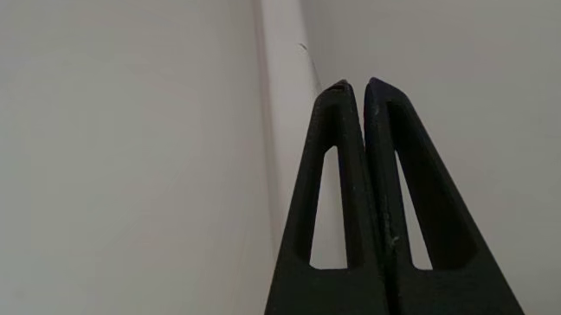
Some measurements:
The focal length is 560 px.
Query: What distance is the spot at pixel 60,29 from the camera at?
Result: 32.8 cm
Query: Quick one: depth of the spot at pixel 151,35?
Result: 31.6 cm
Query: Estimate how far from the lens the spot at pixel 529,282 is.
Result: 26.9 cm
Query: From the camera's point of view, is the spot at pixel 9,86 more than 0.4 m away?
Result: nope
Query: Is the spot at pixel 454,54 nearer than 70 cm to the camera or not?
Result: yep
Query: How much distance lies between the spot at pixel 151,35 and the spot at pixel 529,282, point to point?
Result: 23.7 cm
